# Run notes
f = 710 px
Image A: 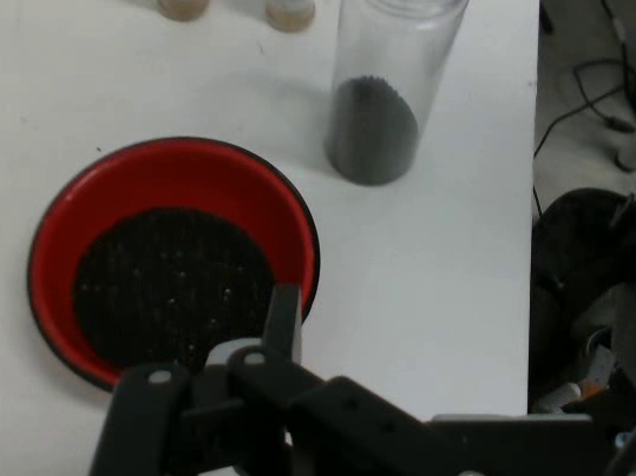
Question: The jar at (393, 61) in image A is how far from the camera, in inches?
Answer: 14.5 inches

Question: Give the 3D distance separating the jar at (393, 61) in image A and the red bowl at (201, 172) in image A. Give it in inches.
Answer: 5.5 inches

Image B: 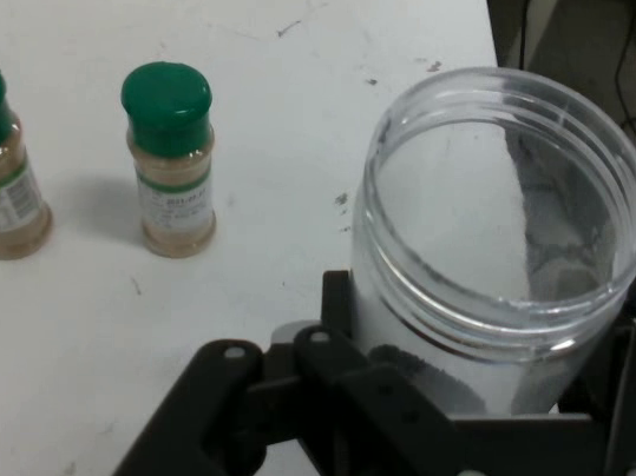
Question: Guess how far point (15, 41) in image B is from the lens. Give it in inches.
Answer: 17.2 inches

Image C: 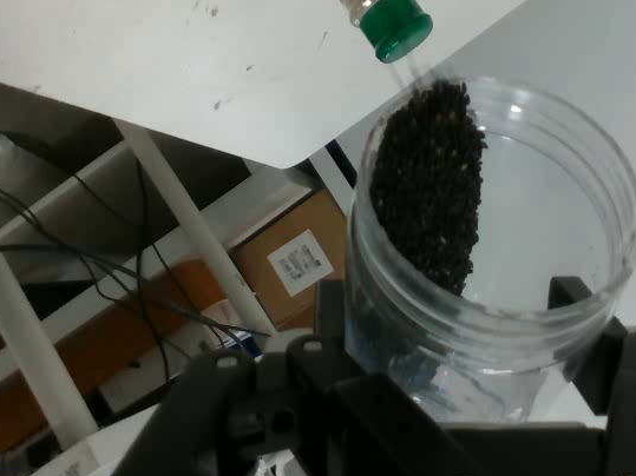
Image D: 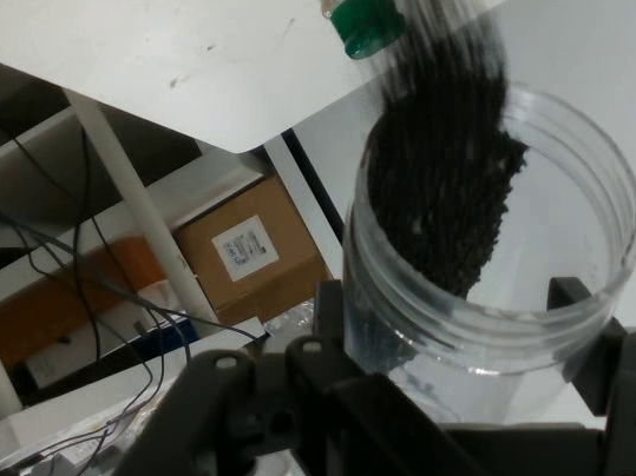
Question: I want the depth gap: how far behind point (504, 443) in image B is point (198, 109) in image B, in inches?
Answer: 7.0 inches

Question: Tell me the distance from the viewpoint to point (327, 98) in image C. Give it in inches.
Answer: 27.6 inches

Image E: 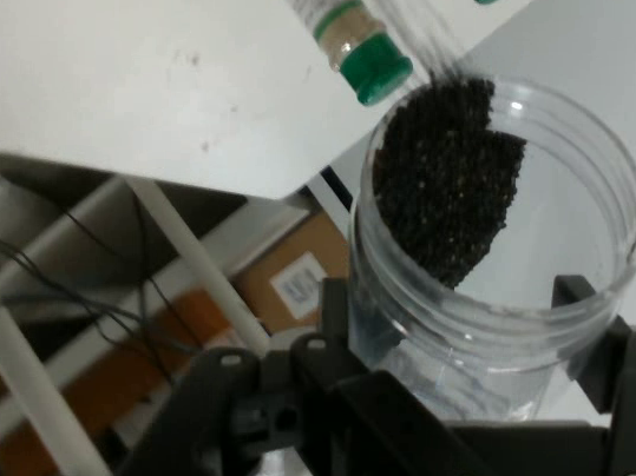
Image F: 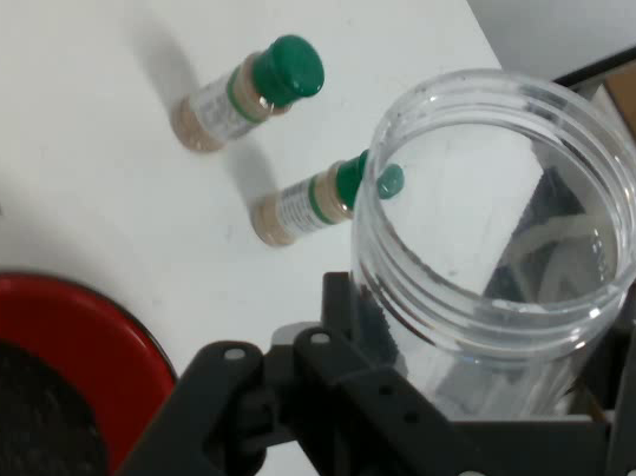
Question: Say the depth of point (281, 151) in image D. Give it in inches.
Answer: 43.6 inches

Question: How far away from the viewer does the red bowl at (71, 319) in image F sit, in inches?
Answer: 12.6 inches

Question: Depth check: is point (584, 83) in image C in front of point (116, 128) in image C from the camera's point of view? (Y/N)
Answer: Y

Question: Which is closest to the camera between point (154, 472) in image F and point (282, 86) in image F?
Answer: Point (154, 472) in image F

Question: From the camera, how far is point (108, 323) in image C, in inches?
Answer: 51.0 inches

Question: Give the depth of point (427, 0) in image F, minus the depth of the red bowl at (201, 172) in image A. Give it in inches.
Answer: 10.8 inches

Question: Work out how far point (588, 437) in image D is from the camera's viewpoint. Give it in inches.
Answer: 4.5 inches

